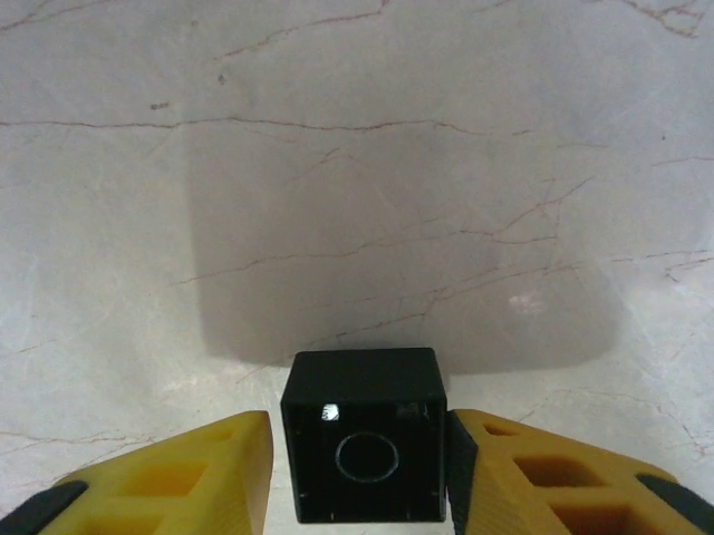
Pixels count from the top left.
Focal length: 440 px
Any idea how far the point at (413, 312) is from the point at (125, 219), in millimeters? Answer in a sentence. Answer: In the real scene, the point at (413, 312) and the point at (125, 219) are separated by 69mm, point to point.
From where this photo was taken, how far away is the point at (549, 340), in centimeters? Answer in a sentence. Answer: The point at (549, 340) is at a depth of 10.3cm.
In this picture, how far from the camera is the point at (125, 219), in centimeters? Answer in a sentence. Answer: From the viewpoint of this photo, the point at (125, 219) is 9.8cm away.
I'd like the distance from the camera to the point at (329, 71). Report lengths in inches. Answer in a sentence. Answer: From the lens, the point at (329, 71) is about 3.4in away.
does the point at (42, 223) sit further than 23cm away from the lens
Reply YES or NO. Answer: NO
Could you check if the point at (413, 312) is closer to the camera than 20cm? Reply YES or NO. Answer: YES
